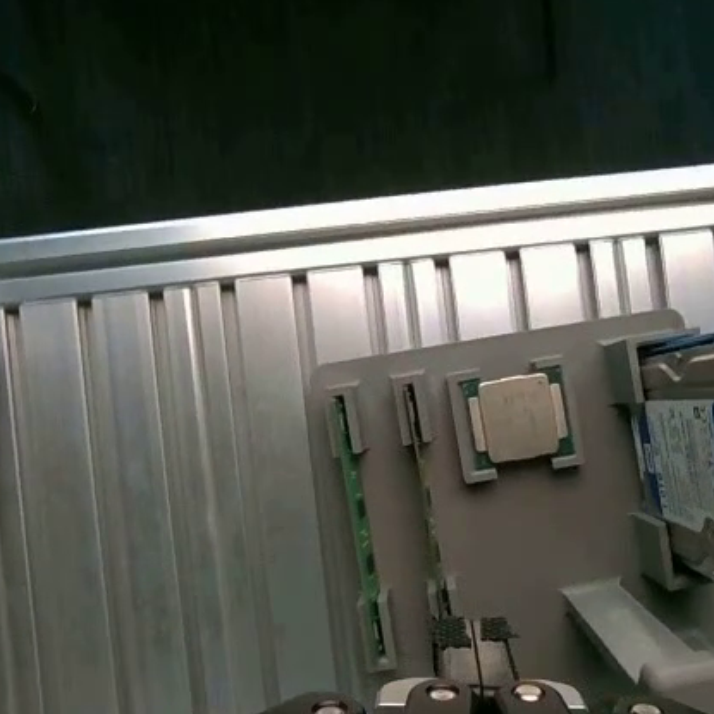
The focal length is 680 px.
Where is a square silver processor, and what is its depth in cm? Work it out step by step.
Position in the image: (517, 408)
Endpoints: (475, 426), (556, 410)
Size in pixels = √((556 − 475)² + (426 − 410)²) = 83 px
Real size ≈ 4.3 cm
Distance = focal length × real size ÷ size in pixels = 680 × 4.3 ÷ 83 = 35.2 cm
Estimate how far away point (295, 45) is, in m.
1.256
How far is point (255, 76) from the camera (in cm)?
124.8
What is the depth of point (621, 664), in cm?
26.5
